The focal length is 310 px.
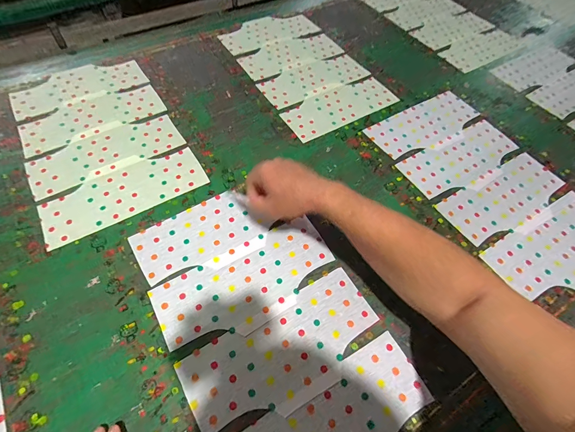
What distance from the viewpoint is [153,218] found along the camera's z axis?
1.794 ft

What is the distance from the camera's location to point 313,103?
0.745 metres

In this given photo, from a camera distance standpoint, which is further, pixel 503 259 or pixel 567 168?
pixel 567 168

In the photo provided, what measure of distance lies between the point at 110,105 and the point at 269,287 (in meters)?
0.570

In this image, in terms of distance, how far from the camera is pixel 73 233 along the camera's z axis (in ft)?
1.727

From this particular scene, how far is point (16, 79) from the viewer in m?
0.755

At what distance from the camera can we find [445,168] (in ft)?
2.149

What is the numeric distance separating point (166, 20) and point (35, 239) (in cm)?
82.0

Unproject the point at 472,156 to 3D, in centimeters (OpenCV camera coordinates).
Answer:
(40.8, -13.0, 67.4)

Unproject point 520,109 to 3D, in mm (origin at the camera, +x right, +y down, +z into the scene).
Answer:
(586, -266, 769)

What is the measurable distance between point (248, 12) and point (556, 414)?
117.4 centimetres

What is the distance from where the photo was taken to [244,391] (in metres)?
0.412

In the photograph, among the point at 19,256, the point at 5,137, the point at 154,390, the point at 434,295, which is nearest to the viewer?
the point at 434,295

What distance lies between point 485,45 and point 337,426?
111.5cm

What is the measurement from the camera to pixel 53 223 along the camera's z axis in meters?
0.534

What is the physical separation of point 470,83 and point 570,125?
0.844 feet

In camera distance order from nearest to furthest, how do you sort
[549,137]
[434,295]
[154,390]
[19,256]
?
[434,295], [154,390], [19,256], [549,137]

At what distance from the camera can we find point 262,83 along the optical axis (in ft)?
2.558

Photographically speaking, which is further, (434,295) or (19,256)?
(19,256)

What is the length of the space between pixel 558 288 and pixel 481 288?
0.313 meters

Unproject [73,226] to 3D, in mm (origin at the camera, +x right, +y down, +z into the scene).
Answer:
(-372, 18, 534)

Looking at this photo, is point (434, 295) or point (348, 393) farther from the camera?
point (348, 393)

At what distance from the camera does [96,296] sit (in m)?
0.469
